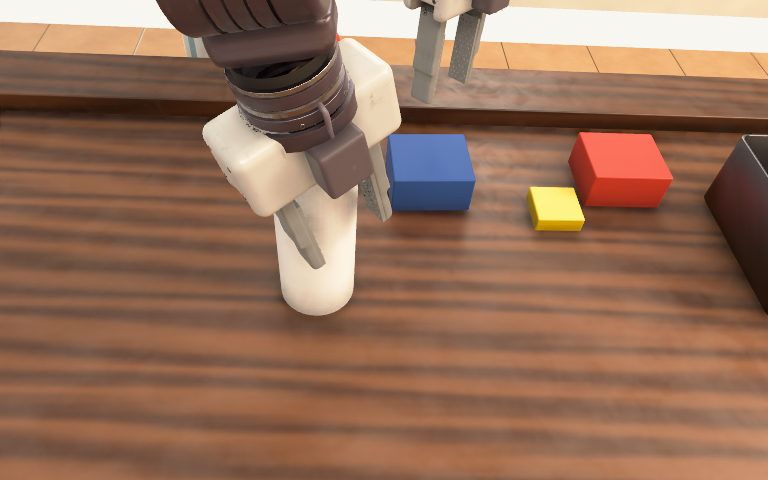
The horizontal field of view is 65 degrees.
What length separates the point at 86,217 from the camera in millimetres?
613

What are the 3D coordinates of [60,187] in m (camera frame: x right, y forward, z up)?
(-0.340, 0.638, 0.055)

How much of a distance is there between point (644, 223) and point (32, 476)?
0.613 metres

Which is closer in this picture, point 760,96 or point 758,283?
point 758,283

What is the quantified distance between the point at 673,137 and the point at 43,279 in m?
0.728

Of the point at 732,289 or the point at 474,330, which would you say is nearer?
the point at 474,330

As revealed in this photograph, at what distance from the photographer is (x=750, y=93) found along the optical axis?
0.795 metres

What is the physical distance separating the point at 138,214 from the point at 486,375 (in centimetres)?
38.1

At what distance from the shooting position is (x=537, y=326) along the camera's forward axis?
22.08 inches

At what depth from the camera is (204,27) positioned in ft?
0.908

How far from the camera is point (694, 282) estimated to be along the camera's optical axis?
608mm

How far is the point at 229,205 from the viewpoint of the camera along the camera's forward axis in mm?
636

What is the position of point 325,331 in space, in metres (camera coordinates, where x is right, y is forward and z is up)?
(-0.052, 0.542, -0.082)

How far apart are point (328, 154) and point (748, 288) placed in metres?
0.491

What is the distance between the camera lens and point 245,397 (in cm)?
49.6

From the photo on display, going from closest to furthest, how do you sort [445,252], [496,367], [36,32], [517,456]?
[517,456], [496,367], [445,252], [36,32]

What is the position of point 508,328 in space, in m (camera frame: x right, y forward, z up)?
(0.115, 0.557, -0.081)

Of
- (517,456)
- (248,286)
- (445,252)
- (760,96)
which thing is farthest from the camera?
(760,96)

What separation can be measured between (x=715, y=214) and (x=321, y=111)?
20.66 inches

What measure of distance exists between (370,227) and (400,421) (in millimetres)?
213

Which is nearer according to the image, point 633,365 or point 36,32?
point 633,365

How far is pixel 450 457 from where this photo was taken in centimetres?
47.4

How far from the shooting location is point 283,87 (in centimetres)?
31.5
